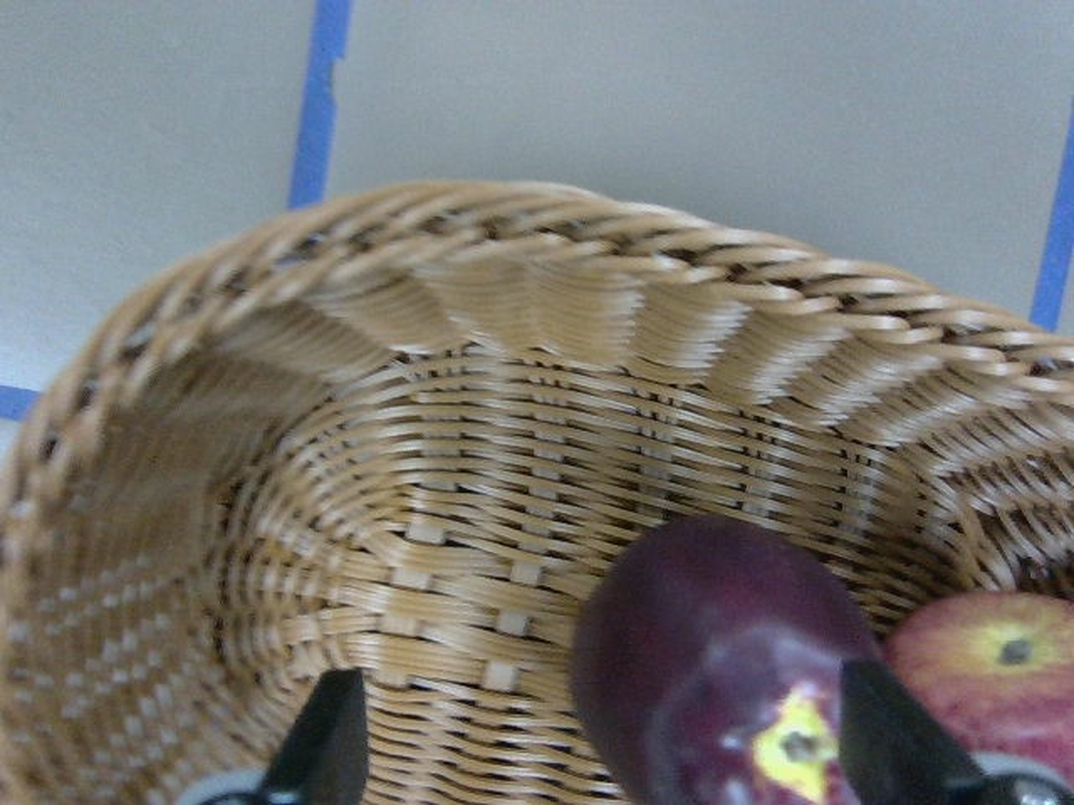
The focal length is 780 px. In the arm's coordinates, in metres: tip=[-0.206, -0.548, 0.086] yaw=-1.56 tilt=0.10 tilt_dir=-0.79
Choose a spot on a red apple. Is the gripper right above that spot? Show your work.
Red apple: pixel (717, 633)
Going straight down, the gripper lands at: (574, 618)
Offset right in the image ≈ 0.028 m
Offset up in the image ≈ 0.006 m
Image right, in the arm's axes = (cos(yaw), sin(yaw)) = (cos(-1.56), sin(-1.56)) = (0.011, -1.000)
Image up, in the arm's axes = (-sin(yaw), cos(yaw)) = (1.000, 0.011)
Move = offset right × image right + offset up × image up = 0.028 × (0.011, -1.000) + 0.006 × (1.000, 0.011) = (0.006, -0.028) m
Target = tip + move = (-0.206, -0.548) + (0.006, -0.028) = (-0.200, -0.576) m
Length of the move = √(0.006² + (-0.028)²) = 0.029 m
Lined up (within 0.02 m)? 0.029 ≥ 0.02, so no
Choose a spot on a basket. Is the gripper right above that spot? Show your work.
Basket: pixel (371, 436)
Going straight down, the gripper lands at: (574, 618)
Offset right in the image ≈ -0.055 m
Offset up in the image ≈ 0.047 m
Image right, in the arm's axes = (cos(yaw), sin(yaw)) = (cos(-1.56), sin(-1.56)) = (0.011, -1.000)
Image up, in the arm's axes = (-sin(yaw), cos(yaw)) = (1.000, 0.011)
Move = offset right × image right + offset up × image up = -0.055 × (0.011, -1.000) + 0.047 × (1.000, 0.011) = (0.046, 0.056) m
Target = tip + move = (-0.206, -0.548) + (0.046, 0.056) = (-0.160, -0.492) m
Length of the move = √(0.046² + 0.056²) = 0.072 m
Lined up (within 0.02 m)? 0.072 ≥ 0.02, so no
